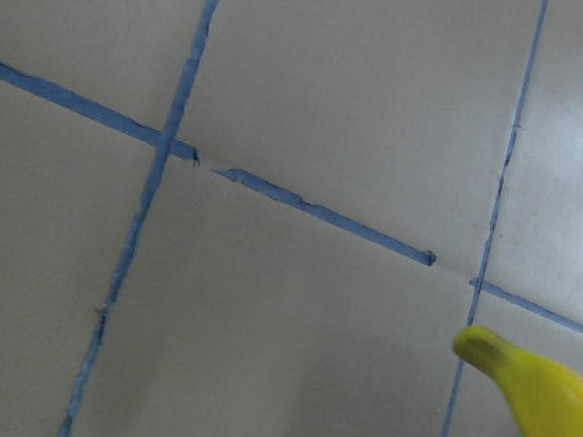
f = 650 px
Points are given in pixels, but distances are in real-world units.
est. distance the spot at pixel column 267, row 287 to the spot at pixel column 64, row 187:
16.7 cm
larger camera distance the spot at pixel column 264, row 18 or the spot at pixel column 64, row 187:
the spot at pixel column 264, row 18
the spot at pixel column 328, row 247 distance from lens:
51.1 cm
line length the spot at pixel column 264, row 18 to the spot at pixel column 333, row 300:
22.4 cm
